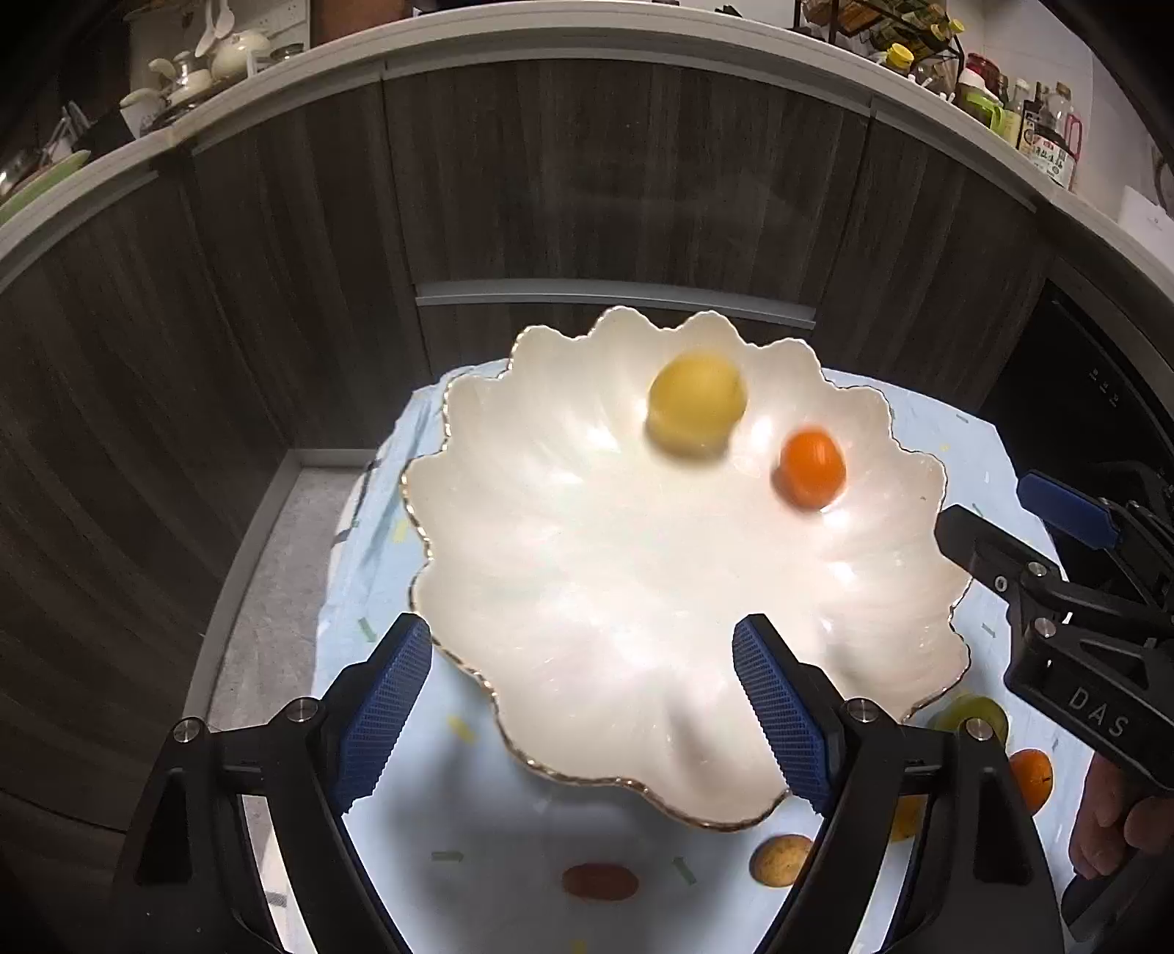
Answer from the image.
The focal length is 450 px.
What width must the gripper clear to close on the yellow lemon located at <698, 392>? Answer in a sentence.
I'd put it at 0.055 m.
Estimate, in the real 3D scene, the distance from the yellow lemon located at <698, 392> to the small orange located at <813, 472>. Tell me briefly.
About 0.080 m apart.
